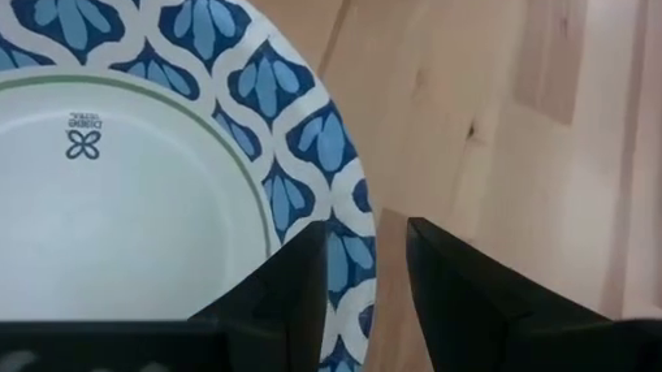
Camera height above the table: 16 cm
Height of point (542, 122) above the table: 0 cm
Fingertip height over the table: 6 cm
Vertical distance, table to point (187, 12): 4 cm
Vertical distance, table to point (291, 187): 3 cm
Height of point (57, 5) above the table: 4 cm
